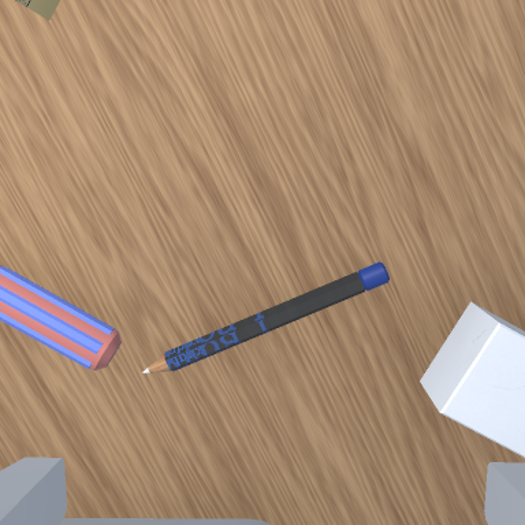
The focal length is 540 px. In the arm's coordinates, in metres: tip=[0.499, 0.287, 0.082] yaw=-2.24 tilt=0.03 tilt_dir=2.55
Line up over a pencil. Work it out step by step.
Pencil: at (272, 319)
Spot straight below the gripper: (275, 308)
Error right in the picture ≈ -0.001 m
Error up in the picture ≈ -0.003 m
Picture right, in the arm's axes = (cos(yaw), sin(yaw)) = (cos(-2.24), sin(-2.24)) = (-0.620, -0.784)
Picture up, in the arm's axes = (-sin(yaw), cos(yaw)) = (0.784, -0.620)
Move = error right × picture right + error up × picture up = -0.001 × (-0.620, -0.784) + (-0.003) × (0.784, -0.620) = (-0.002, 0.003) m
Target = tip + move = (0.499, 0.287) + (-0.002, 0.003) = (0.497, 0.290) m
Length of the move = √((-0.002)² + 0.003²) = 0.004 m
Lined up before the move (within 0.02 m)? 0.004 < 0.02, so yes
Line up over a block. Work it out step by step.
Block: at (501, 380)
Spot straight below the gripper: (275, 308)
Error right in the picture ≈ 0.081 m
Error up in the picture ≈ -0.019 m
Picture right, in the arm's axes = (cos(yaw), sin(yaw)) = (cos(-2.24), sin(-2.24)) = (-0.620, -0.784)
Picture up, in the arm's axes = (-sin(yaw), cos(yaw)) = (0.784, -0.620)
Move = error right × picture right + error up × picture up = 0.081 × (-0.620, -0.784) + (-0.019) × (0.784, -0.620) = (-0.065, -0.052) m
Target = tip + move = (0.499, 0.287) + (-0.065, -0.052) = (0.434, 0.235) m
Length of the move = √((-0.065)² + (-0.052)²) = 0.083 m
Lined up before the move (within 0.02 m)? 0.083 ≥ 0.02, so no
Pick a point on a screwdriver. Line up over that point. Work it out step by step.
Screwdriver: at (33, 311)
Spot straight below the gripper: (275, 308)
Error right in the picture ≈ -0.092 m
Error up in the picture ≈ 0.003 m
Picture right, in the arm's axes = (cos(yaw), sin(yaw)) = (cos(-2.24), sin(-2.24)) = (-0.620, -0.784)
Picture up, in the arm's axes = (-sin(yaw), cos(yaw)) = (0.784, -0.620)
Move = error right × picture right + error up × picture up = -0.092 × (-0.620, -0.784) + 0.003 × (0.784, -0.620) = (0.059, 0.070) m
Target = tip + move = (0.499, 0.287) + (0.059, 0.070) = (0.558, 0.357) m
Length of the move = √(0.059² + 0.070²) = 0.092 m
Lined up before the move (within 0.02 m)? 0.092 ≥ 0.02, so no
